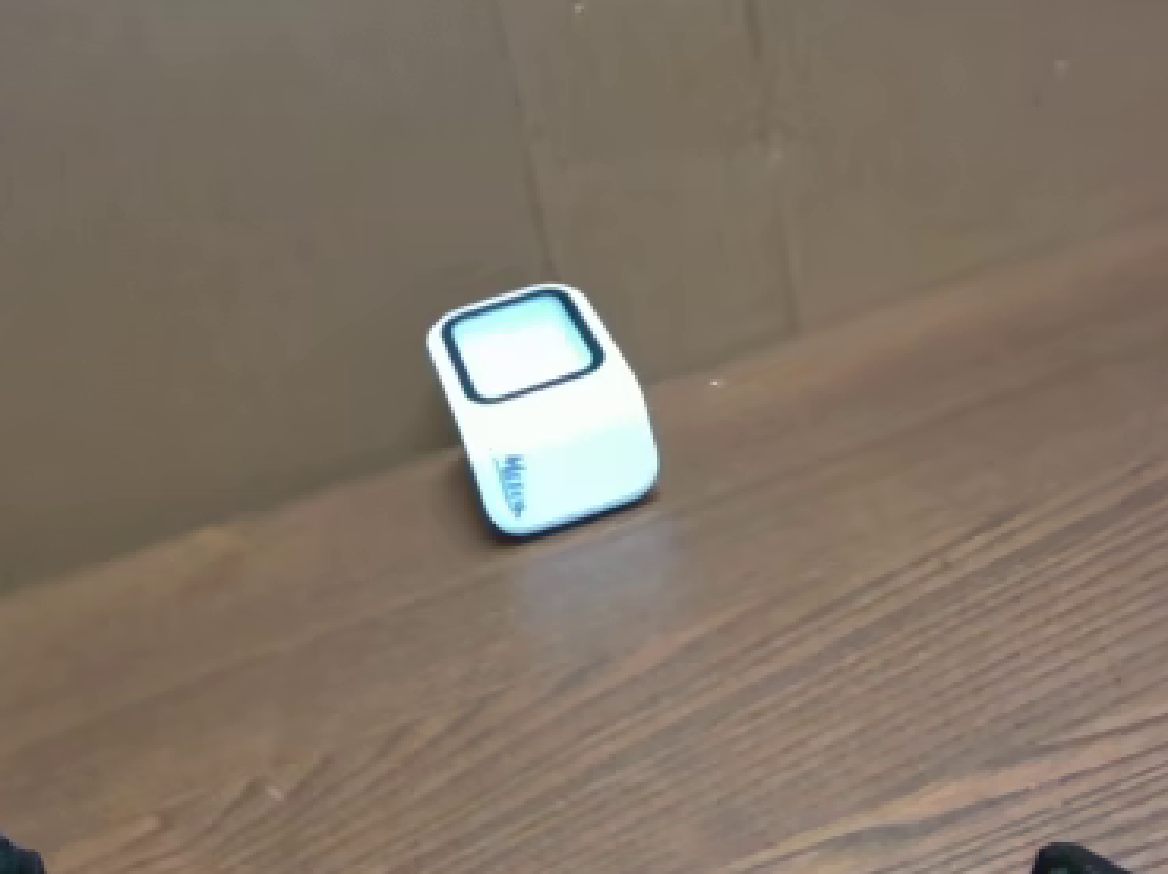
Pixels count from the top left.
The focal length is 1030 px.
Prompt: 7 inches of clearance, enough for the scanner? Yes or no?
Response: yes

